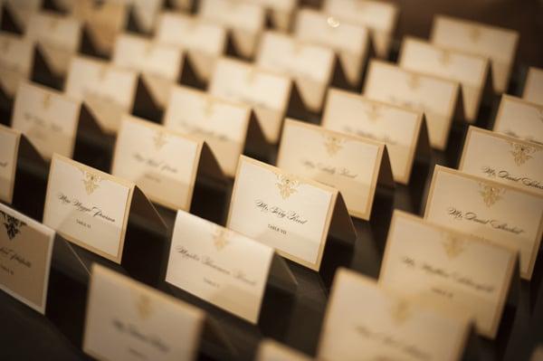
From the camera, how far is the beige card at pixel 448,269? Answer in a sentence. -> Looking through the camera, the beige card at pixel 448,269 is about 509 mm away.
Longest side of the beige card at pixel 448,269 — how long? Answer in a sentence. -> From one end to the other, the beige card at pixel 448,269 is roughly 84 mm.
